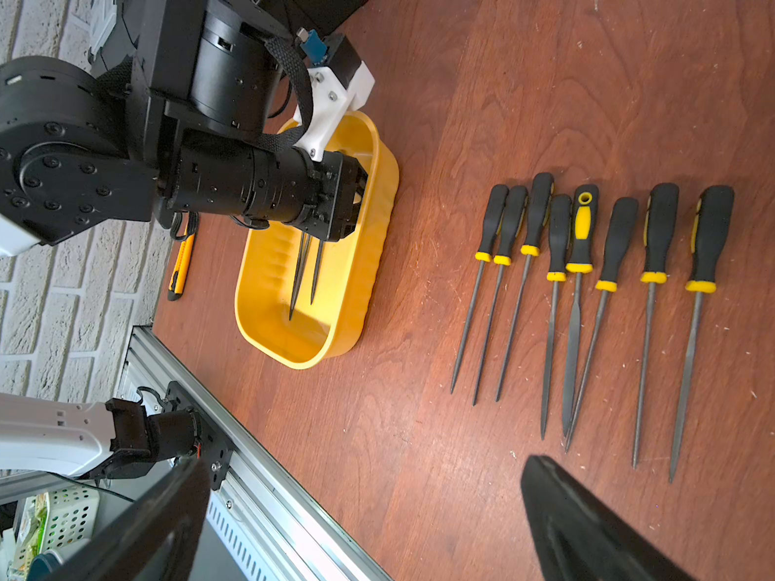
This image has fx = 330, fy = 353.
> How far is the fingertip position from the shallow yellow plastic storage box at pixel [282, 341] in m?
0.302 m
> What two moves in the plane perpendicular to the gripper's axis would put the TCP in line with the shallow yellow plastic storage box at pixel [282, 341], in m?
0.100 m to the left / 0.130 m down
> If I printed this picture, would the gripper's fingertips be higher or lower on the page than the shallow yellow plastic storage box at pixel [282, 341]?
lower
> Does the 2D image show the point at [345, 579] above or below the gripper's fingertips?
below
